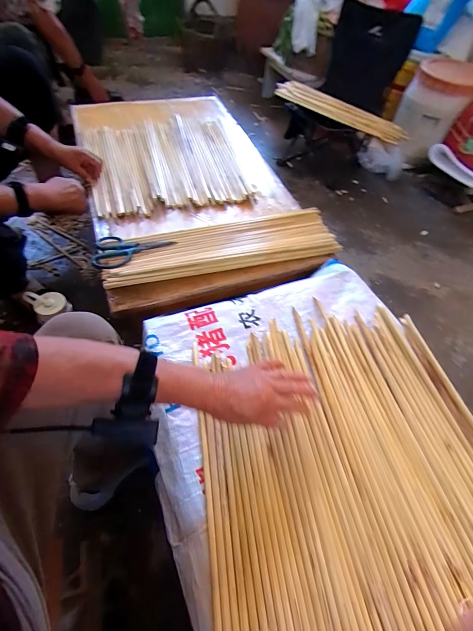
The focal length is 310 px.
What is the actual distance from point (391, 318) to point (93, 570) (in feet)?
2.324

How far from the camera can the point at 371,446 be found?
452mm

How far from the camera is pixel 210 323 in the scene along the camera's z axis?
0.558 meters

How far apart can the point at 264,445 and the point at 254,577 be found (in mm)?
144

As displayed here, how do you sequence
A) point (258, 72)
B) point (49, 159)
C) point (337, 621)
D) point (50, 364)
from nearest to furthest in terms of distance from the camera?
point (50, 364) < point (337, 621) < point (49, 159) < point (258, 72)

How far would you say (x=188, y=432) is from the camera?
44.9 cm

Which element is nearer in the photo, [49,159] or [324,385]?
[324,385]

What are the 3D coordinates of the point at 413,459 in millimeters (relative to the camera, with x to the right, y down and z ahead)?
(254, 206, 443)

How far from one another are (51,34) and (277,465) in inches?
67.06

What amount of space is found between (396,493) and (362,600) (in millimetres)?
131

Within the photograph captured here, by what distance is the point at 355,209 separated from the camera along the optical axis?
1.192m

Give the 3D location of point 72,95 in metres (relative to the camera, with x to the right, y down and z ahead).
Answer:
(-0.858, -1.149, 1.608)

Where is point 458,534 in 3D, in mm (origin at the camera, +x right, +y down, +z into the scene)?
(282, 278, 392)

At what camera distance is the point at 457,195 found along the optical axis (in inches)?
46.20

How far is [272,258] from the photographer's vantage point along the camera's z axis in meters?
0.714

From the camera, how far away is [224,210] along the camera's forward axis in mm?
822

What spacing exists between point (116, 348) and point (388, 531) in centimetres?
40.8

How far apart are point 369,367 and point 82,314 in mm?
456

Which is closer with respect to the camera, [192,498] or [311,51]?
[192,498]

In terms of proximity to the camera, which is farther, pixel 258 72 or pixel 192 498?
pixel 258 72

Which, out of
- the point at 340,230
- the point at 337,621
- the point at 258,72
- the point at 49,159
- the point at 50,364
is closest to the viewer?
the point at 50,364

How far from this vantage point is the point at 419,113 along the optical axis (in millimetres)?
1172

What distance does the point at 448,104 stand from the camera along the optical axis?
1139 millimetres
